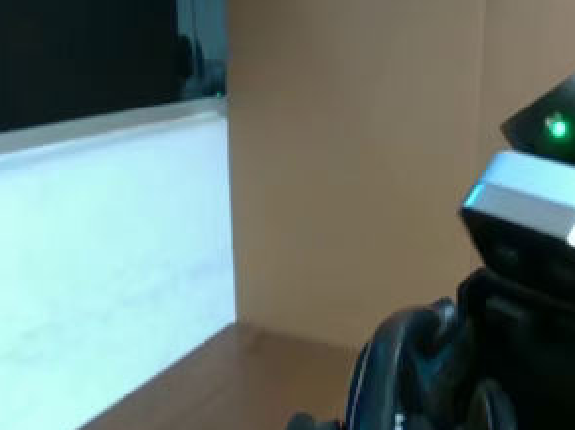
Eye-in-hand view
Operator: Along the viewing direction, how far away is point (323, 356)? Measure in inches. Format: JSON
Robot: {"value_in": 40.1}
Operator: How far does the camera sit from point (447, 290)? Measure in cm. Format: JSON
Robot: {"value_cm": 92.6}
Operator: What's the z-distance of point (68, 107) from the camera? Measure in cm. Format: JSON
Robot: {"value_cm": 90.5}
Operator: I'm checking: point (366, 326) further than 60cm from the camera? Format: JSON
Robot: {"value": true}
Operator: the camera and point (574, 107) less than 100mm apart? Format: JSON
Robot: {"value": false}
